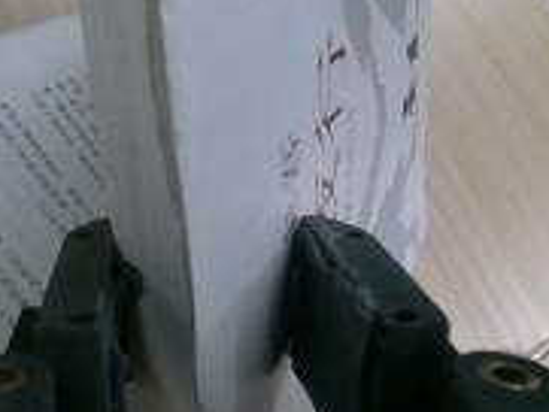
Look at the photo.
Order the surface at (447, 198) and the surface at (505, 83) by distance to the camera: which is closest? the surface at (447, 198)
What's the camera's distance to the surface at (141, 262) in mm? 86 mm
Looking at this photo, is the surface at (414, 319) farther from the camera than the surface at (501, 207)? no
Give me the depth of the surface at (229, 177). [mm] 85 mm
